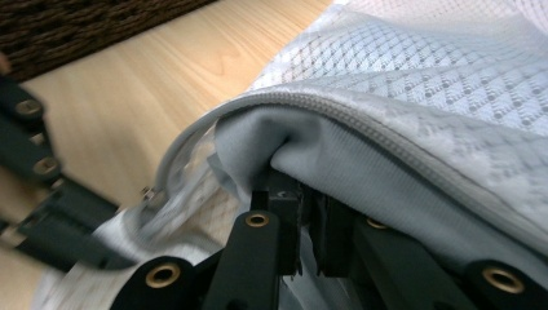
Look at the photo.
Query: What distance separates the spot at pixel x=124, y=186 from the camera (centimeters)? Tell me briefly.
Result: The spot at pixel x=124, y=186 sits 15.6 cm from the camera.
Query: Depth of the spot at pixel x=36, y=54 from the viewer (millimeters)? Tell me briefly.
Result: In camera coordinates, the spot at pixel x=36, y=54 has a depth of 199 mm.
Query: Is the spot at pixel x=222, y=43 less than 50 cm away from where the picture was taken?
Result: Yes
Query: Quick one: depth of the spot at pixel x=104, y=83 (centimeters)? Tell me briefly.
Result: The distance from the camera to the spot at pixel x=104, y=83 is 20.3 cm.
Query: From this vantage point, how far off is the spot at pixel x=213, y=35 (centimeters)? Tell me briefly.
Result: Measured from the camera, the spot at pixel x=213, y=35 is 23.0 cm away.
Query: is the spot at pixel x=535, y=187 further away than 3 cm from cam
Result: Yes
